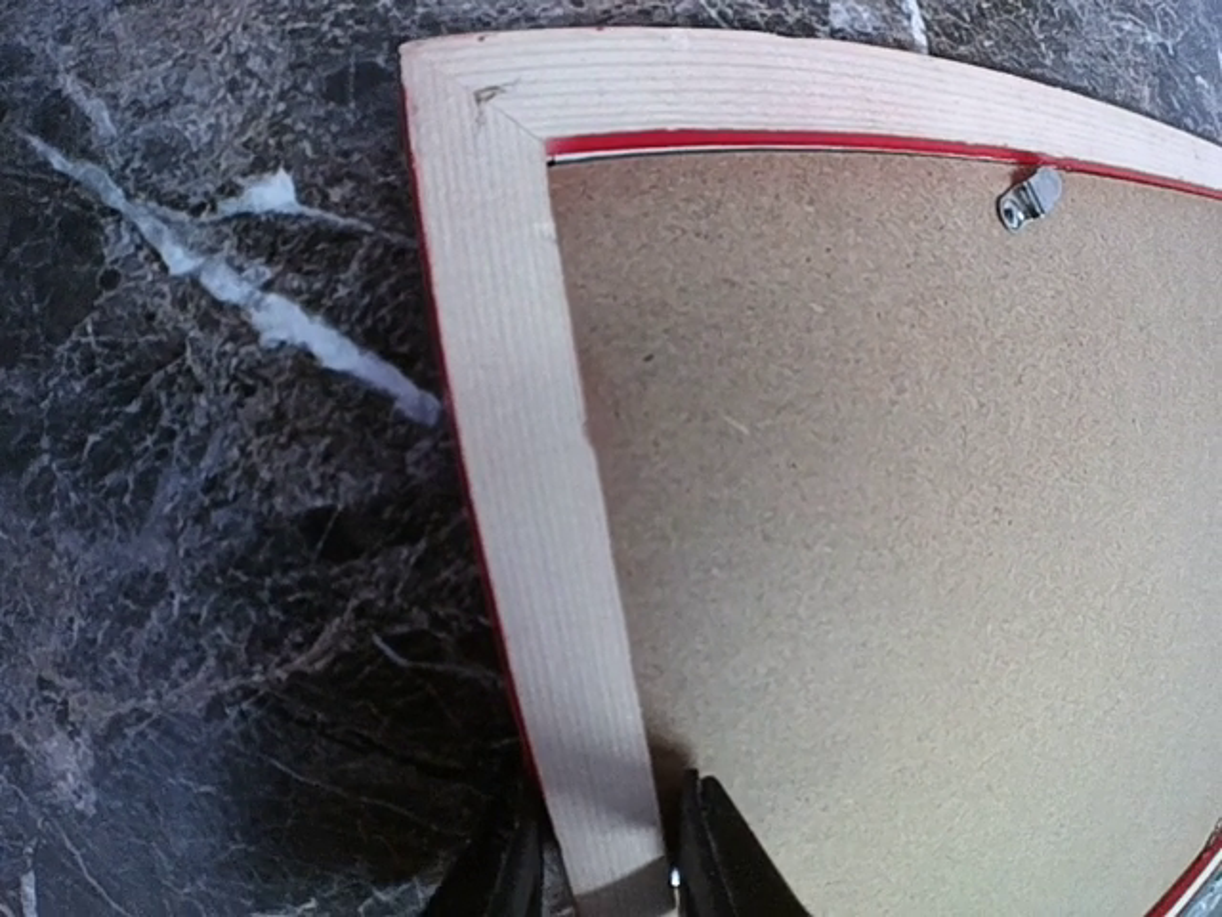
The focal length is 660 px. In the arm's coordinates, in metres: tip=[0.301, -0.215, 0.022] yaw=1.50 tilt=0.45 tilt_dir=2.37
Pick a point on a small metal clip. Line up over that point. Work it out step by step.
Small metal clip: at (1033, 199)
Spot straight below the gripper: (610, 807)
Error right in the picture ≈ 0.095 m
Error up in the picture ≈ 0.105 m
Picture right, in the arm's axes = (cos(yaw), sin(yaw)) = (cos(1.50), sin(1.50)) = (0.071, 0.997)
Picture up, in the arm's axes = (-sin(yaw), cos(yaw)) = (-0.997, 0.071)
Move = error right * picture right + error up * picture up = 0.095 * (0.071, 0.997) + 0.105 * (-0.997, 0.071) = (-0.098, 0.102) m
Goal = tip + move = (0.301, -0.215) + (-0.098, 0.102) = (0.203, -0.113) m
Length of the move = sqrt((-0.098)^2 + 0.102^2) = 0.141 m
Already lined up (within 0.02 m)? 0.141 >= 0.02, so no
